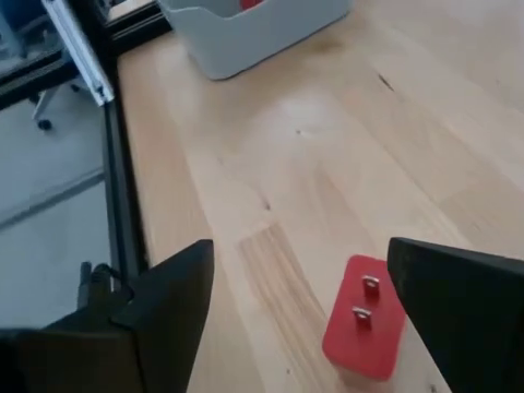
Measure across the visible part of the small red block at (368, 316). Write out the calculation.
Actual size ≈ 2.7 cm
Opposite edges: (335, 306), (402, 327)
Size in pixels = √((402 − 335)² + (327 − 306)²) = 70 px
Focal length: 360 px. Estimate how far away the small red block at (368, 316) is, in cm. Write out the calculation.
Distance = focal length × actual size / size in pixels = 360 × 2.7 / 70 = 13.9 cm
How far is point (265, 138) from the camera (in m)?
0.305
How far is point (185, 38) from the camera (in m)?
0.344
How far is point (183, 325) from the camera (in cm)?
8.0
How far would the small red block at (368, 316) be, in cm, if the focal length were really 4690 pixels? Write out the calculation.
Distance = focal length × actual size / size in pixels = 4690 × 2.7 / 70 = 180.9 cm
